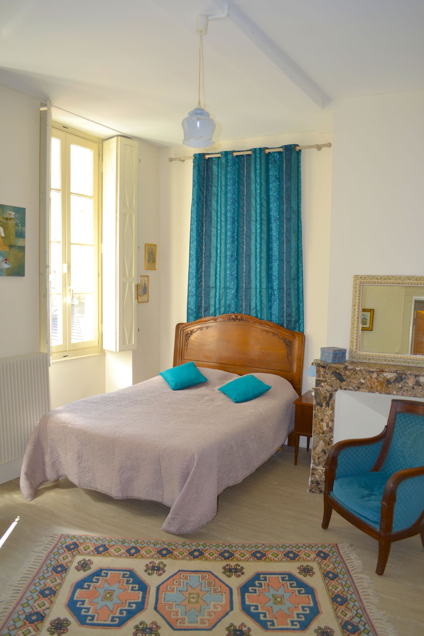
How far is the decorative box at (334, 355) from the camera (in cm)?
381.9
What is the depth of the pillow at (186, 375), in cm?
496.5
